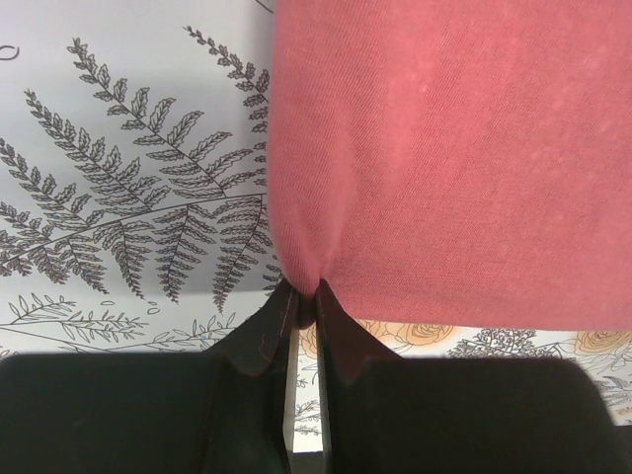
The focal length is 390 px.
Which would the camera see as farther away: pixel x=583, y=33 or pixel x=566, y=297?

pixel x=566, y=297

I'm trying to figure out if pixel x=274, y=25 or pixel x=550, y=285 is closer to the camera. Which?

pixel x=274, y=25

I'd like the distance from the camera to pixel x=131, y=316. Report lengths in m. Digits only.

0.153

